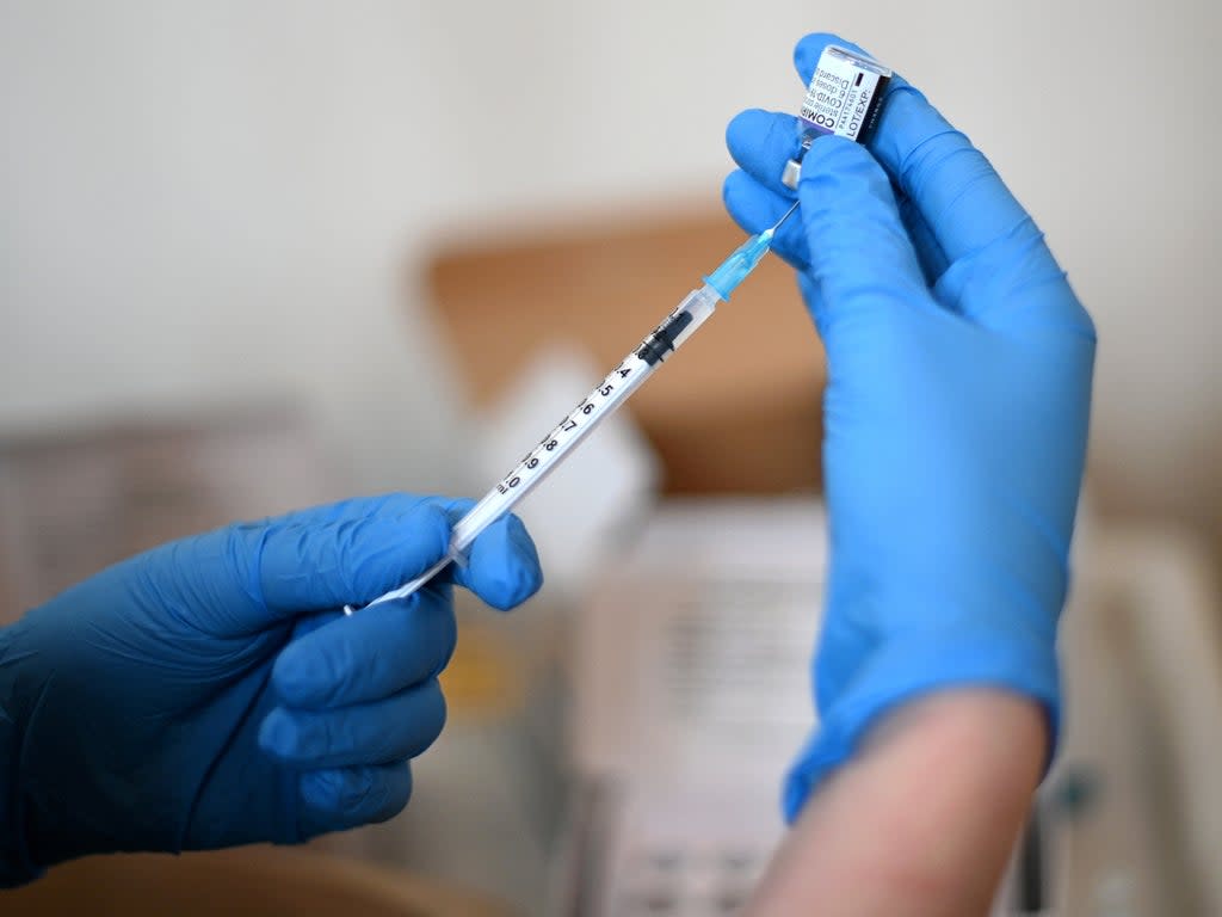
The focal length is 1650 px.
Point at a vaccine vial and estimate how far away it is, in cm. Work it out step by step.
Position in the image: (838, 102)
Opposite edges: (784, 184), (869, 57)
Apparent span = √((869 − 784)² + (184 − 57)²) = 153 px
Physical span ≈ 3.4 cm
Distance from the camera = focal length × physical span ÷ apparent span = 1650 × 3.4 ÷ 153 = 36.7 cm
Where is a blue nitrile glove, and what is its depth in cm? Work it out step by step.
Position in the image: (926, 413)
Opposite edges: (896, 84), (957, 682)
Apparent span = √((957 − 896)² + (682 − 84)²) = 601 px
Physical span ≈ 12.6 cm
Distance from the camera = focal length × physical span ÷ apparent span = 1650 × 12.6 ÷ 601 = 34.6 cm
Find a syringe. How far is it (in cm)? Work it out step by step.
Position in the image: (597, 406)
Opposite edges: (347, 611), (795, 208)
Apparent span = √((795 − 347)² + (611 − 208)²) = 603 px
Physical span ≈ 13.9 cm
Distance from the camera = focal length × physical span ÷ apparent span = 1650 × 13.9 ÷ 603 = 38.0 cm
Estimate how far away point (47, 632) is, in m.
0.382
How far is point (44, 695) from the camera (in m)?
0.378
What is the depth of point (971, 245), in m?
0.366
